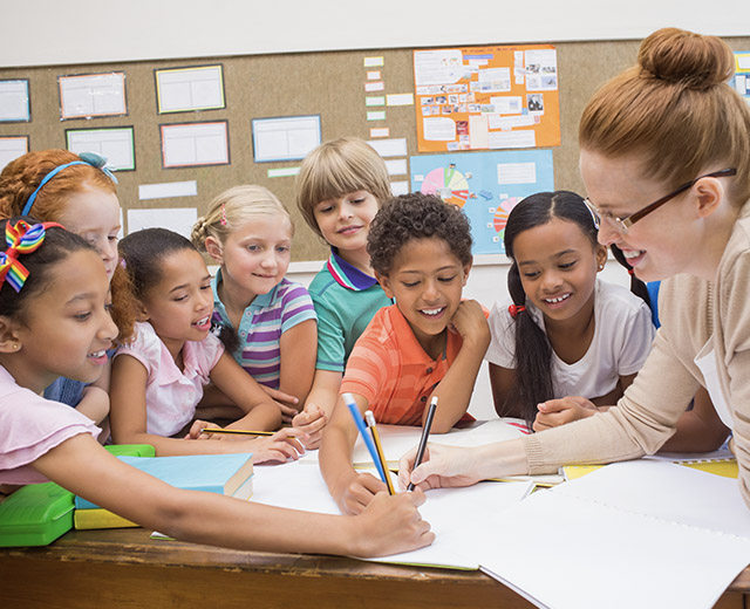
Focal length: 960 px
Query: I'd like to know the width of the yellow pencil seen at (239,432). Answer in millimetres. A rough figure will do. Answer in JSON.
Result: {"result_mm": 7}
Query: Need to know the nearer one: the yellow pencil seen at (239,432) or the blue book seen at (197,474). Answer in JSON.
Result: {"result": "blue book"}
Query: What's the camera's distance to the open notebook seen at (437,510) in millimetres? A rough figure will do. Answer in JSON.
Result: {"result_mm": 1036}
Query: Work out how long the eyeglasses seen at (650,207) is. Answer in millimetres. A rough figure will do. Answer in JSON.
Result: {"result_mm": 164}
